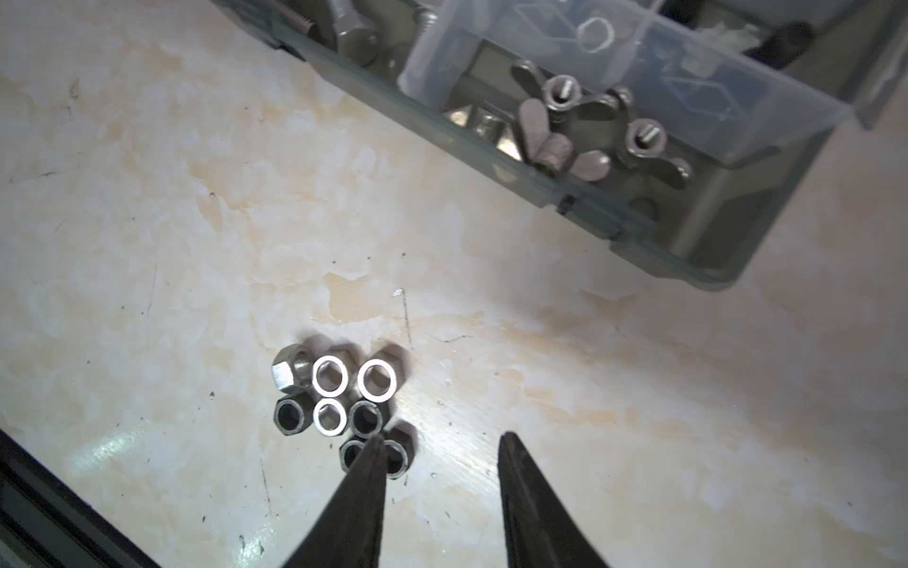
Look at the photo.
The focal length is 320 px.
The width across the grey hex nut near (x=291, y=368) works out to 2 centimeters.
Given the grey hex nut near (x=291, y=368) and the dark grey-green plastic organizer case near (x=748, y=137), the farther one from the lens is the grey hex nut.
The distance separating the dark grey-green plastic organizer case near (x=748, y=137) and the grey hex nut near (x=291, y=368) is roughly 24 centimeters.
